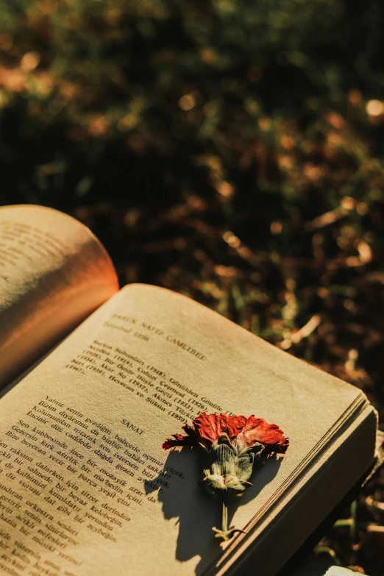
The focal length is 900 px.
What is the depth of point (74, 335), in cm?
42.5
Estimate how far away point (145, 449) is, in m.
0.376
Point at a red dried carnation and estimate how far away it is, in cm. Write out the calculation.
Location: (230, 453)
Opposite edges: (217, 535), (240, 416)
Apparent size = √((240 - 217)² + (535 - 416)²) = 121 px
Actual size ≈ 5.0 cm
Distance from the camera = focal length × actual size / apparent size = 900 × 5.0 / 121 = 37.2 cm
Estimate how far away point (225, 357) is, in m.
0.409
